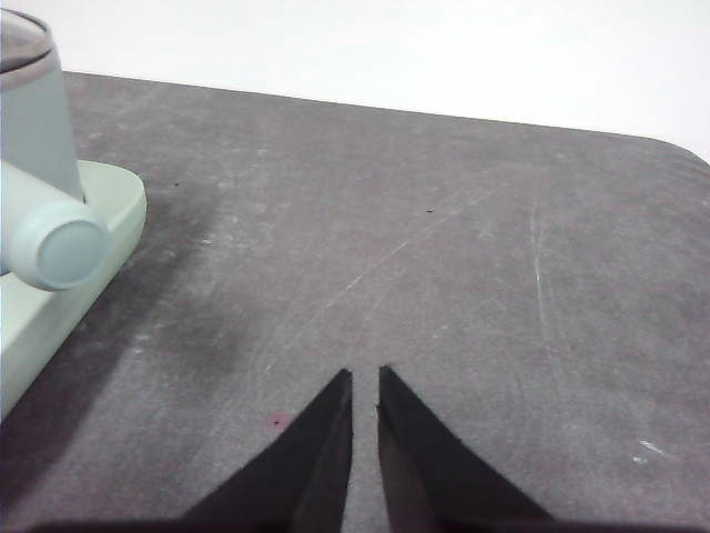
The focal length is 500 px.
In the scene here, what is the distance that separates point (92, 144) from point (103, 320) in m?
0.266

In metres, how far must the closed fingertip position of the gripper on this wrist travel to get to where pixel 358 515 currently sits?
0.120

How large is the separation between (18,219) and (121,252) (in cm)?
13.9

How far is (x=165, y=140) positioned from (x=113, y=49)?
24.6 cm

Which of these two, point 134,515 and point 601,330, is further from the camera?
point 601,330

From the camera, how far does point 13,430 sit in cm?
22.8

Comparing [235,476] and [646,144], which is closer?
[235,476]

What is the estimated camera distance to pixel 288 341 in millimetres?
295

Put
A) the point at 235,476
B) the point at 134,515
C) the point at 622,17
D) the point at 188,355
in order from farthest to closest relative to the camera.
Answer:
the point at 622,17 > the point at 188,355 > the point at 134,515 > the point at 235,476

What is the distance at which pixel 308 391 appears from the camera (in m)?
0.266

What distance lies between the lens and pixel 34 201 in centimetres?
16.0

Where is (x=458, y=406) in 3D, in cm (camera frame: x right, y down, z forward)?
(5.1, 7.6, 26.9)

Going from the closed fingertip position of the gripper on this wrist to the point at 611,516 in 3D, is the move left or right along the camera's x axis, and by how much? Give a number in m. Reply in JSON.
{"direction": "right", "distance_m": 0.111}

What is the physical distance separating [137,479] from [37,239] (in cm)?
11.7

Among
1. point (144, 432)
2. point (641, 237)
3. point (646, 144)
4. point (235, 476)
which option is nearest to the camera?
point (235, 476)

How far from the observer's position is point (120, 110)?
0.565m

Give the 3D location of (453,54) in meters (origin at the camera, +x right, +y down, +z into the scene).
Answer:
(0.114, -0.268, 0.641)

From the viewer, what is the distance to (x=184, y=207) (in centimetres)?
40.7

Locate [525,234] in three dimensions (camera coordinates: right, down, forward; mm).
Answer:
(140, -26, 434)

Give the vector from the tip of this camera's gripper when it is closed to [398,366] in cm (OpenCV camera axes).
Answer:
(1.9, 2.9, 16.5)

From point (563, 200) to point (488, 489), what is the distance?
0.476 metres

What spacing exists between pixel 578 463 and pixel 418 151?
394 mm

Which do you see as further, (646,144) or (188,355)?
(646,144)

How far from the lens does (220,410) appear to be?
25.0 cm

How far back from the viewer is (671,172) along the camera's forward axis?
1.989 feet

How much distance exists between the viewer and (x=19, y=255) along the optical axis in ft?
0.508

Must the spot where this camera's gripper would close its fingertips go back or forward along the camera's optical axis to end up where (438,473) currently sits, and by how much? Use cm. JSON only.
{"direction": "back", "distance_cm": 4.8}
